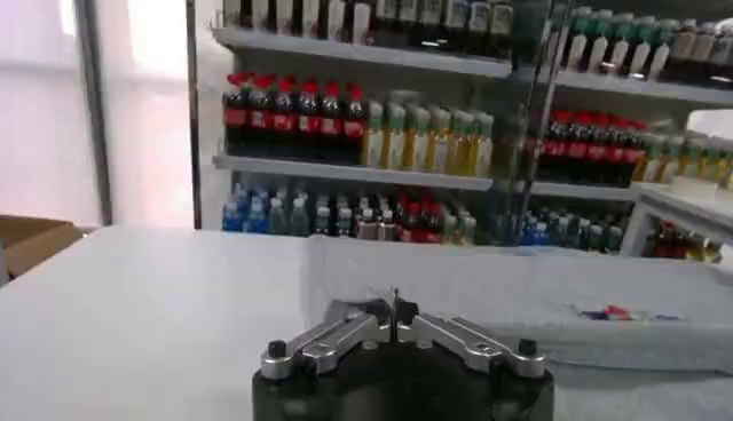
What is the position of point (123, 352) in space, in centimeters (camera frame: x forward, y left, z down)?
(25.1, 16.4, 9.2)

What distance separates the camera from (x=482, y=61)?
3.722ft

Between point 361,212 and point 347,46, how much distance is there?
515mm

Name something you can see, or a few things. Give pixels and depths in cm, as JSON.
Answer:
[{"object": "grey cloth", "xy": [504, 292], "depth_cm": 38.9}]

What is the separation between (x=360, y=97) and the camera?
115.9cm

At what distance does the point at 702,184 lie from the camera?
101.7 cm

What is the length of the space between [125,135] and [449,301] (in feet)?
6.03

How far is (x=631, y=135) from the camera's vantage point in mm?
1275

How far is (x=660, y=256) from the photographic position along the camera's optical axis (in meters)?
1.40

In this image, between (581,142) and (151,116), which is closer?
(581,142)

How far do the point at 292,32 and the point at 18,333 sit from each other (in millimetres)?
1041

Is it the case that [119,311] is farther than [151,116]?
No

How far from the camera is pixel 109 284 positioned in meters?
0.33

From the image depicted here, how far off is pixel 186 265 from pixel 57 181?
73.63 inches

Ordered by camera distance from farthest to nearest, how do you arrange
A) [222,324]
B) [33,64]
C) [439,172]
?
[33,64] > [439,172] > [222,324]

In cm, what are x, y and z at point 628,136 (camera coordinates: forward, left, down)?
(127.3, -88.4, -26.7)

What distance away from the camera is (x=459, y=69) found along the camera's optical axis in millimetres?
1135

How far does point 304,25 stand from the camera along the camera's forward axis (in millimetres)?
1089
